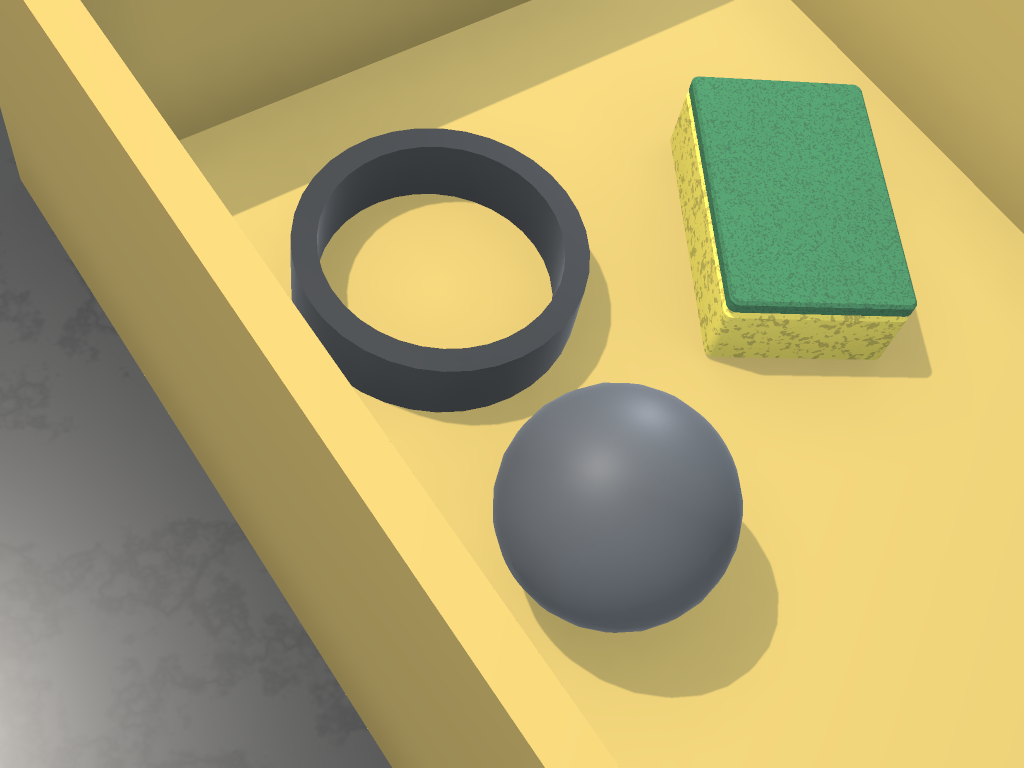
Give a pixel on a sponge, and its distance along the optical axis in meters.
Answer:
(788, 221), 0.413 meters

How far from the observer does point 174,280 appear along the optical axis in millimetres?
303

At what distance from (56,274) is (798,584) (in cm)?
24.5

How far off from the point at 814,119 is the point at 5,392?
10.63 inches

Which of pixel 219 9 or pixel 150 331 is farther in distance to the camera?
pixel 219 9

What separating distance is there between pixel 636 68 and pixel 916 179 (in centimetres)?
10.9

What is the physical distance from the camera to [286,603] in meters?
0.364

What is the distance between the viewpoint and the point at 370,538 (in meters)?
0.260

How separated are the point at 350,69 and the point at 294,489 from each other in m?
0.213

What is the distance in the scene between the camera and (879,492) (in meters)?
0.406

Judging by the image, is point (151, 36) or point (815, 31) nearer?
point (151, 36)

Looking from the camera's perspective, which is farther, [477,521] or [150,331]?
[477,521]

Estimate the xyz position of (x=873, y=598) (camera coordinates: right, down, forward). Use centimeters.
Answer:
(10.6, 6.3, 38.7)

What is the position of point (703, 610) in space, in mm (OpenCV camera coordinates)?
(55, 65, 377)

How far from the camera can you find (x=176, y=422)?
384mm

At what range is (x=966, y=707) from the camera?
0.374 metres

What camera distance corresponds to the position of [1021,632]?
38.8cm

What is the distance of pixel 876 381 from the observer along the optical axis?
427 millimetres
